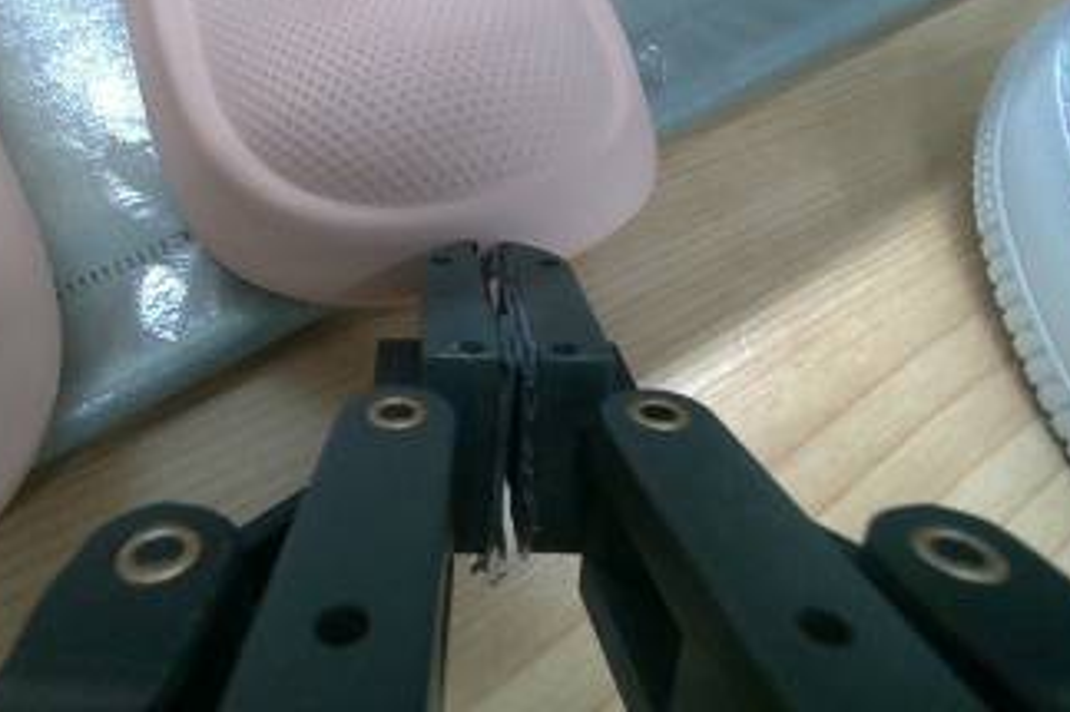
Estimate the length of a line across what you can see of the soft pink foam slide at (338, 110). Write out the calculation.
Actual size ≈ 8.7 cm
Opposite edges: (150, 110), (647, 110)
Size in the image = 647 − 150 = 497 px
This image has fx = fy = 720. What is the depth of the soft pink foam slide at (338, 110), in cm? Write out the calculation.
Distance = focal length × actual size / size in the image = 720 × 8.7 / 497 = 12.6 cm
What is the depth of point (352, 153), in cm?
11.0
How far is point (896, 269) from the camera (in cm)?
15.3
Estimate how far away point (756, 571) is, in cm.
5.3
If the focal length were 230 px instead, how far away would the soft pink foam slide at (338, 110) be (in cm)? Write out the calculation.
Distance = focal length × actual size / size in the image = 230 × 8.7 / 497 = 4.0 cm
